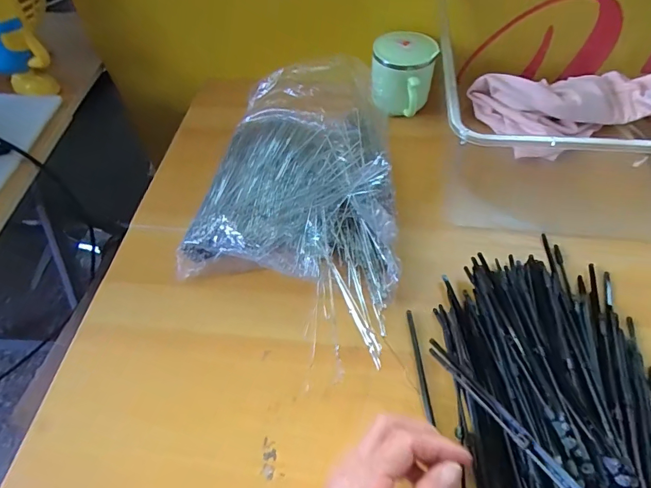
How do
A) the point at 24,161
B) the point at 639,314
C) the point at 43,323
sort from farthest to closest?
the point at 43,323 → the point at 24,161 → the point at 639,314

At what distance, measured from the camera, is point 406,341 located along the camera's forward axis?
36.7 cm

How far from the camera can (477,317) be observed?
0.363 metres

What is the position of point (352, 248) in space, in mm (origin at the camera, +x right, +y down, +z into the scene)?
(25, 4, 394)

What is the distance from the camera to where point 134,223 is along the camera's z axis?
468 mm

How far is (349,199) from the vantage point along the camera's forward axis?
42.1cm

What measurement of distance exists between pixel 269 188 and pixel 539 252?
0.282 m

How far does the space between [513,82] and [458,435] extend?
416mm

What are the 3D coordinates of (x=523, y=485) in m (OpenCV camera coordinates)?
(0.134, 0.164, 0.278)

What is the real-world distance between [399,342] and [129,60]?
0.569m

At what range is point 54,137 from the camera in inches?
22.26

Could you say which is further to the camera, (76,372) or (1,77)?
(1,77)

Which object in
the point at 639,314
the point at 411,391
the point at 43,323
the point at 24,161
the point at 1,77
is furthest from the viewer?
the point at 43,323

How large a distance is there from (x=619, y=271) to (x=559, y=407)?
190 millimetres

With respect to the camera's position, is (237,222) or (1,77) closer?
(237,222)

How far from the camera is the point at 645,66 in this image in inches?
21.52

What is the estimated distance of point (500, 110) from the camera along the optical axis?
522mm

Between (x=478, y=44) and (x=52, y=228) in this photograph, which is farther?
(x=52, y=228)

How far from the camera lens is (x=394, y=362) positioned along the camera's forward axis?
0.356 meters

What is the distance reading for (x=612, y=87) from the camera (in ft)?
1.672

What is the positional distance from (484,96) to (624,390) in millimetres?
373

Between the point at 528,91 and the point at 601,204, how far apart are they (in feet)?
0.530

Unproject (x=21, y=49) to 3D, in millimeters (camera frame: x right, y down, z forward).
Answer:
(-406, -260, 550)
